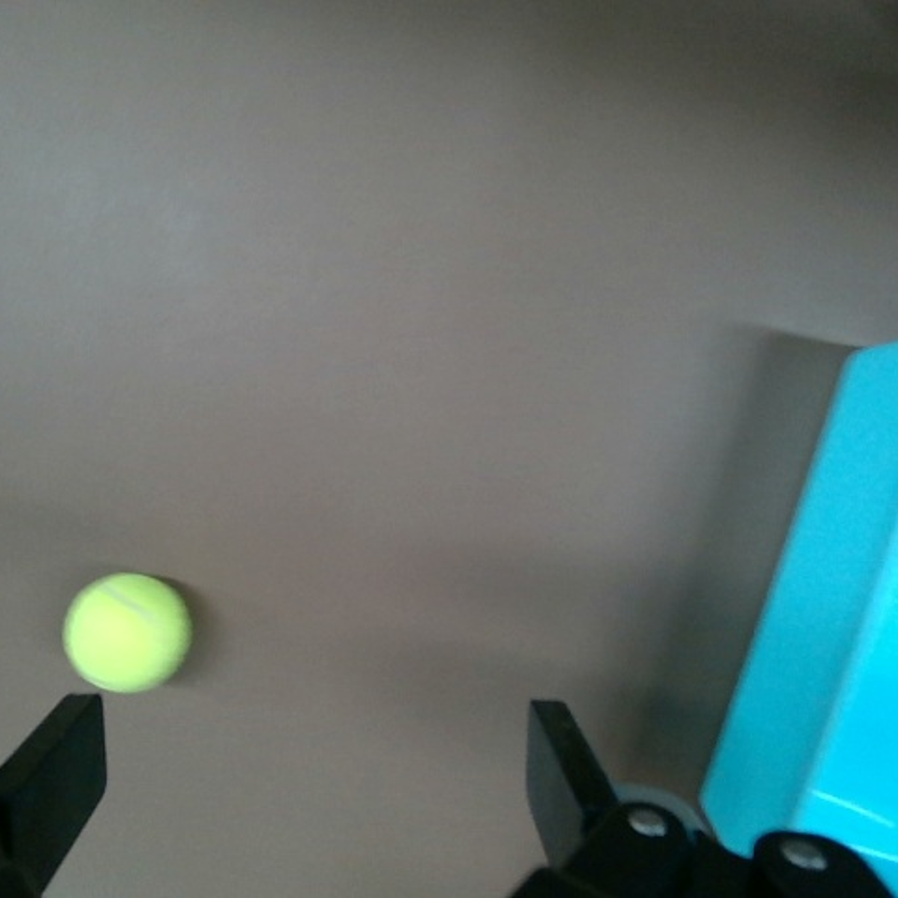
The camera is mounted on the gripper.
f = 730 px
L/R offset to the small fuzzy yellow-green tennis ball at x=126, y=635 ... Left 128 millimetres
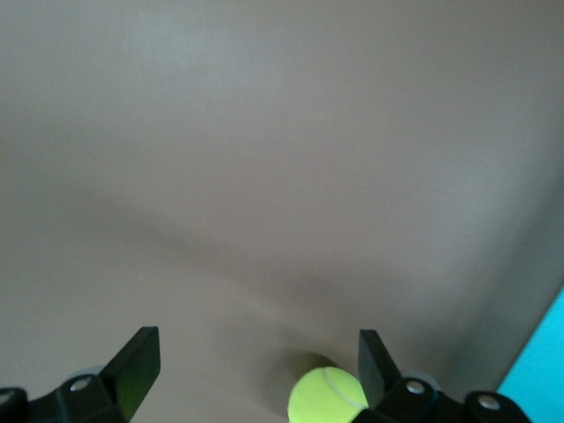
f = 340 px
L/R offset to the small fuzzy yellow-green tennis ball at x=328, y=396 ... Right 48 millimetres
